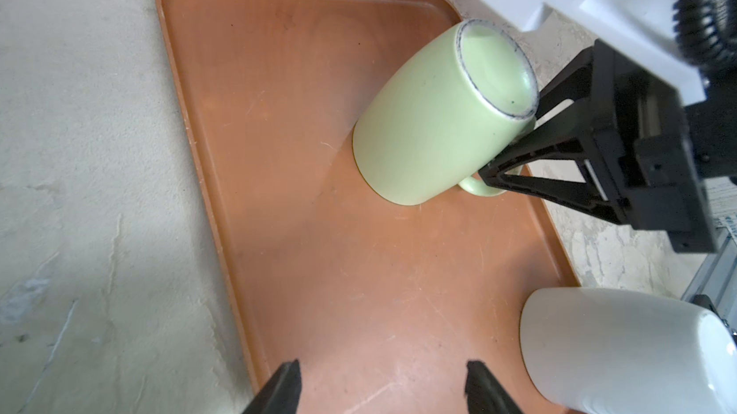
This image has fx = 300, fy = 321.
- In this image, would the tray at (381, 291) be right or left of the white mug at (631, 357)?
- left
- The gripper stays where it is. In which sideways direction in the picture should the green mug at (455, 105) be moved to line up with it?
- left
- Quick check: if the gripper pushes 40 mm straight ahead, do the fingertips stop short of the tray at (381, 291)?
- yes
- If we drive the gripper forward 30 mm, do the fingertips stop short of the point where they'd be even with the white mug at (631, 357)?
- yes
- In the picture, does the path from the white mug at (631, 357) to the tray at (381, 291) go down or up?
- up
